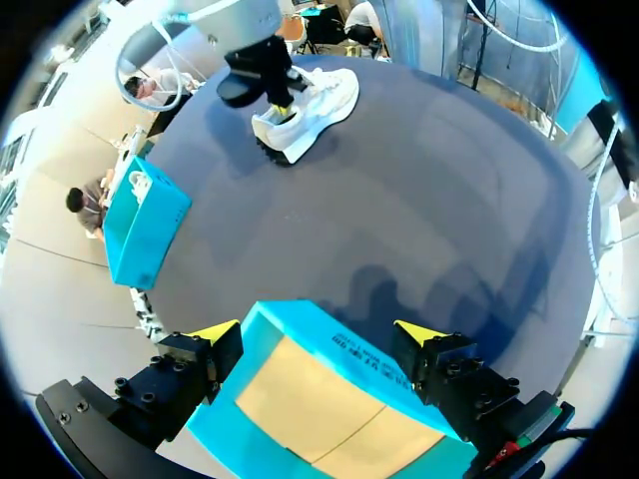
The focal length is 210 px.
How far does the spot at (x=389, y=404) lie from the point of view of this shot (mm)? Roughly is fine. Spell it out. One hundred forty-seven millimetres.
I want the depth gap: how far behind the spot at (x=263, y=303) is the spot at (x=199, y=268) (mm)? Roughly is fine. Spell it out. Two hundred nineteen millimetres.
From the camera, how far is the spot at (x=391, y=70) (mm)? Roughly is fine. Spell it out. Four hundred two millimetres.
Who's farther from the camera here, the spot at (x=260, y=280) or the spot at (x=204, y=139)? The spot at (x=204, y=139).
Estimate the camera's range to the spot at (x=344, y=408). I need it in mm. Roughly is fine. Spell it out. Two hundred seventy-two millimetres.
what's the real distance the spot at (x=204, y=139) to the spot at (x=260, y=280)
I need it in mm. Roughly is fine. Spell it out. Five hundred twenty-six millimetres.
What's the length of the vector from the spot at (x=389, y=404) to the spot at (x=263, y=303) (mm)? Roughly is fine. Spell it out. One hundred sixty-five millimetres.
